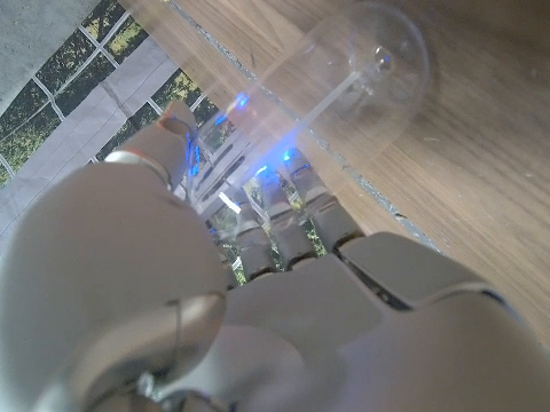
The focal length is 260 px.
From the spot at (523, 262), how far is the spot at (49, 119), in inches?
Roughly 38.6 inches in a straight line.
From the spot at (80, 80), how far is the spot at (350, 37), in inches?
Roughly 34.0 inches in a straight line.
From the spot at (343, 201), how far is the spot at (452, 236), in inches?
Roughly 5.9 inches in a straight line.
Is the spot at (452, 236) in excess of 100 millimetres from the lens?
yes
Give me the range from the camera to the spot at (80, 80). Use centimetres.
About 70.9 centimetres.
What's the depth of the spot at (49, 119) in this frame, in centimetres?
Somewhere near 68.8 centimetres.
